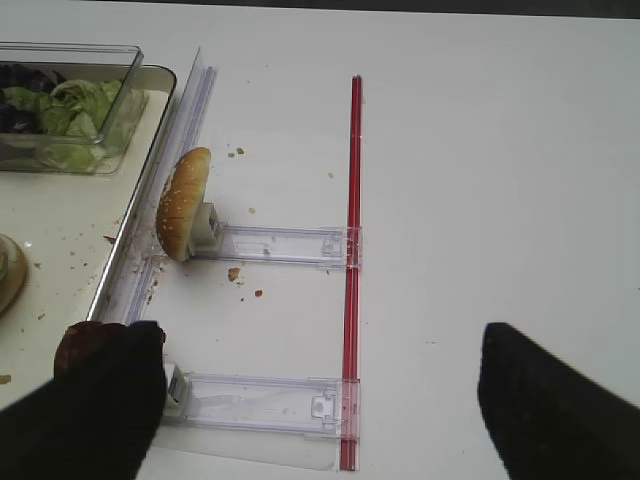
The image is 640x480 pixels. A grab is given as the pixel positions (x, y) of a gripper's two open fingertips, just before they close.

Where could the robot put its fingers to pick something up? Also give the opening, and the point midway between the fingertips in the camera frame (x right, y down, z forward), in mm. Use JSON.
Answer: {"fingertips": [[155, 199], [224, 211]], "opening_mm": 53, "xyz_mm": [-99, -14, 364]}

